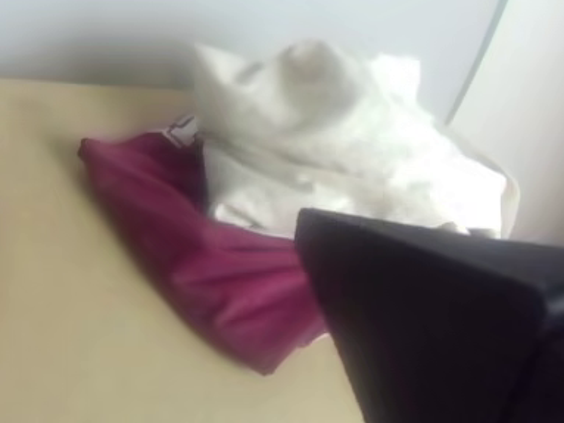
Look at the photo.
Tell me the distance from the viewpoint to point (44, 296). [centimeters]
27.9 centimeters
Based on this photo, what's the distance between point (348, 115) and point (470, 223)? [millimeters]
108 millimeters
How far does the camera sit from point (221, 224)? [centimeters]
32.1 centimeters
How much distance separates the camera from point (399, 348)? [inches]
3.2 inches
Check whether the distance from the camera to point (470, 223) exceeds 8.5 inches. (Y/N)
Y
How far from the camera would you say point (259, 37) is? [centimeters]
59.5 centimeters
